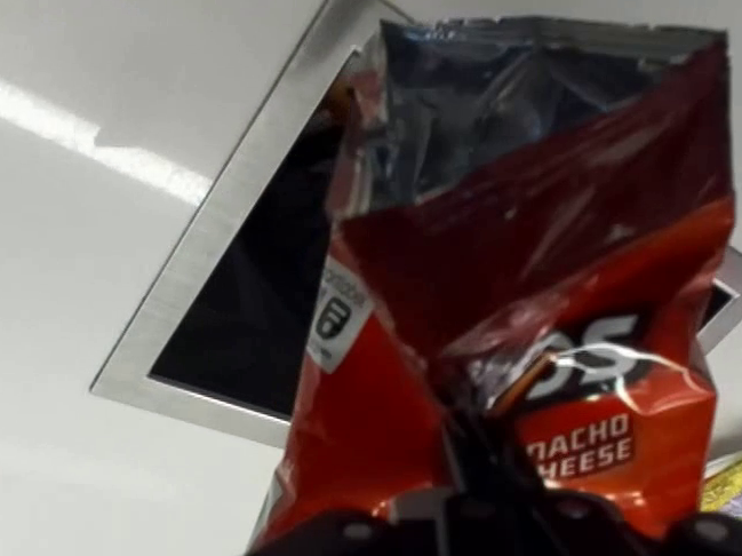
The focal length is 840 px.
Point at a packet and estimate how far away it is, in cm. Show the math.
Location: (534, 190)
Edge pixels: (323, 271), (703, 309)
Size in the image = √((703 − 323)² + (309 − 271)²) = 382 px
Physical size ≈ 6.9 cm
Depth = focal length × physical size / size in the image = 840 × 6.9 / 382 = 15.2 cm
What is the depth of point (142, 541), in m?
0.419
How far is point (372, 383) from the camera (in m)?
0.156
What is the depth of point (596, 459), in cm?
16.0
